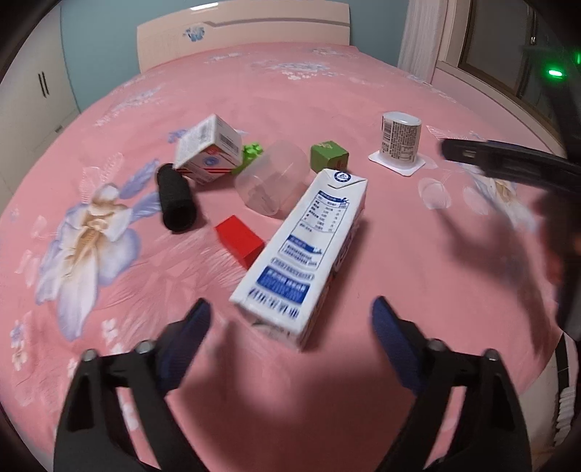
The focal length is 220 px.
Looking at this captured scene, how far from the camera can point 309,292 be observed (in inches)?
4.03

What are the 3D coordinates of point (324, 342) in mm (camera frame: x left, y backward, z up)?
(-19, -129, -63)

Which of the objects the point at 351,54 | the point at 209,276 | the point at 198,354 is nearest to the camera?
the point at 198,354

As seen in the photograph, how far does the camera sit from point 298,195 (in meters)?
0.209

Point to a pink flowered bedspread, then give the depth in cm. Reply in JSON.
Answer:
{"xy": [326, 80], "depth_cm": 48.5}

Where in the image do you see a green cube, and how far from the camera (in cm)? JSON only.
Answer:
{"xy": [328, 156], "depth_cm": 21.1}

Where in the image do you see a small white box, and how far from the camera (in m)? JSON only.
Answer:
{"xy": [208, 150], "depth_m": 0.178}

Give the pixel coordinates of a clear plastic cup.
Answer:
[272, 181]

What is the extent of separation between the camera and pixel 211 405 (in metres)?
0.100

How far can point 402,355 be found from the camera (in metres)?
0.075

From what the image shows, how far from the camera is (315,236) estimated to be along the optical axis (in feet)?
0.400

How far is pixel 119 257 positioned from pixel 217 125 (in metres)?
0.152

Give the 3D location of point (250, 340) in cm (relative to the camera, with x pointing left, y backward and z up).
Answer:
(2.7, -12.9, -6.2)

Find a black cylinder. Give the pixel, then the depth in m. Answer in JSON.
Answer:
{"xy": [176, 201], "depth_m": 0.167}

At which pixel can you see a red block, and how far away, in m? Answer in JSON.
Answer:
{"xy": [239, 239], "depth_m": 0.159}

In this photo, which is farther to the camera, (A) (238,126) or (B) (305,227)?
(A) (238,126)

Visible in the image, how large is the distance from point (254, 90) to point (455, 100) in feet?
2.649

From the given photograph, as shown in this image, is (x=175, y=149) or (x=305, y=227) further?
(x=175, y=149)

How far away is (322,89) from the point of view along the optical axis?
42.4cm

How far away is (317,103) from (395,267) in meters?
0.347

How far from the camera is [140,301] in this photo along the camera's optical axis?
0.132 meters

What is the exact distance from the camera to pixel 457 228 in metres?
0.186

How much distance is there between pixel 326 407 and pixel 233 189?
20.2cm
